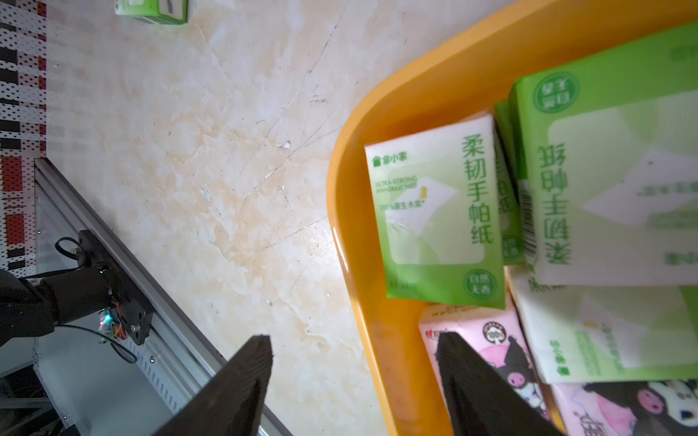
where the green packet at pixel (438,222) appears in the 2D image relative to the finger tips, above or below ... above
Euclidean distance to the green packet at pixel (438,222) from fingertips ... 6.1 centimetres
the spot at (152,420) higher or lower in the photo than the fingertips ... lower
